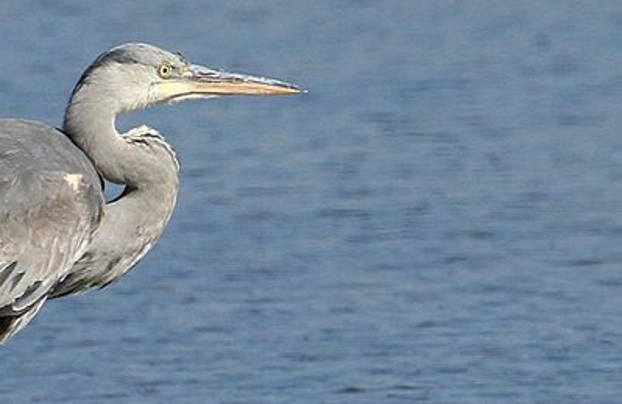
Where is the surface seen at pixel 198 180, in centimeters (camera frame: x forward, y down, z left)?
(2678, -11, 57)

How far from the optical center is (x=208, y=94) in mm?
17520

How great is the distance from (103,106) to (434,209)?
808cm

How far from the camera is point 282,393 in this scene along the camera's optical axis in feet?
63.2

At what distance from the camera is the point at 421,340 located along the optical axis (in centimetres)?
2049

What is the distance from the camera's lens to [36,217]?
622 inches

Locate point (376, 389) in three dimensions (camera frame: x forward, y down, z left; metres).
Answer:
(19.19, 0.68, -0.24)

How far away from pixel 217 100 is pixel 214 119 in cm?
103

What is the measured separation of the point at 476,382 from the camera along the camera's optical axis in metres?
19.2

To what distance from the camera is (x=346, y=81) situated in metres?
30.7

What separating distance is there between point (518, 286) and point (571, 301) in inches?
20.6

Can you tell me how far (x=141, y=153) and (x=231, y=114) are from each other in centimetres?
1363

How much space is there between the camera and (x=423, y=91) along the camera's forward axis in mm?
29986

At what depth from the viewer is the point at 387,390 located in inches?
754

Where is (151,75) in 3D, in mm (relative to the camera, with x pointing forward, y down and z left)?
(16923, -404, 509)

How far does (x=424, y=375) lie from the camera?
64.1 ft

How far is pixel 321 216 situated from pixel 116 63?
8.05m
